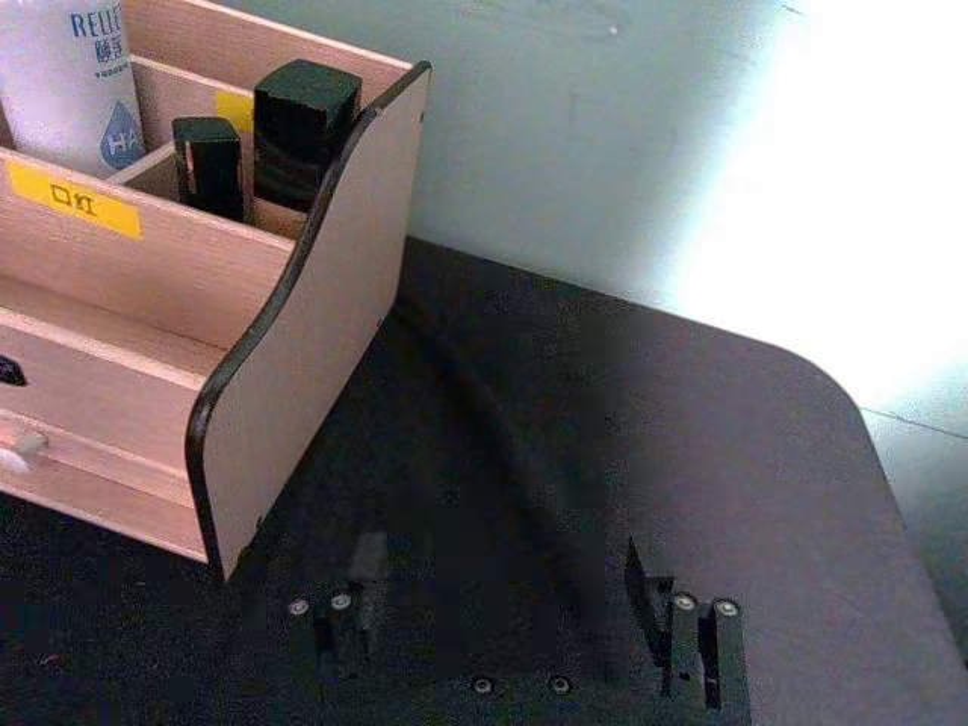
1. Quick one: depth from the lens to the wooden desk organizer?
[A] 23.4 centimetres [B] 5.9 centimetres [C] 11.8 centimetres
A
